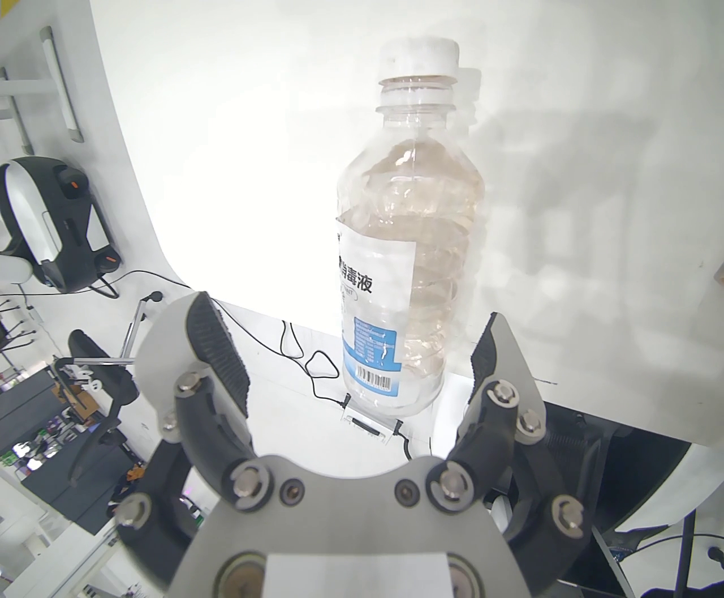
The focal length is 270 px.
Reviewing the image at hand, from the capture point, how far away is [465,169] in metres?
0.10

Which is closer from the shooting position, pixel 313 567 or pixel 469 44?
pixel 313 567

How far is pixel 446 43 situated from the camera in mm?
79

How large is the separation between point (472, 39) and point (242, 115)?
0.462 ft

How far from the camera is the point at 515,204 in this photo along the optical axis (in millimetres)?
136

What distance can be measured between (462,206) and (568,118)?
0.07 m

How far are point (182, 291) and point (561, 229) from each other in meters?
1.61

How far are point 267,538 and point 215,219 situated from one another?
0.24 meters

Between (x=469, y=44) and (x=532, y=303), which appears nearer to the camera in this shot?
(x=469, y=44)

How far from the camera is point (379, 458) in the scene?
4.643ft

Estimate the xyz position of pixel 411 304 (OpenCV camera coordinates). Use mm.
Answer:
(25, 1, 114)

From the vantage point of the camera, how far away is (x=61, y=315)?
2.37 m

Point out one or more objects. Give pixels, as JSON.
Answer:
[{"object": "clear bottle", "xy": [406, 227]}]

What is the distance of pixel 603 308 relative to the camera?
142 millimetres

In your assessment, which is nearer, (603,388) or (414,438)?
(603,388)

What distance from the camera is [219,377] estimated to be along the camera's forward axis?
0.298 feet

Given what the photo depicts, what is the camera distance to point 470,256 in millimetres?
158

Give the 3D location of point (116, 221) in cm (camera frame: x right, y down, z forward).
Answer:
(-123.8, -41.7, 134.9)
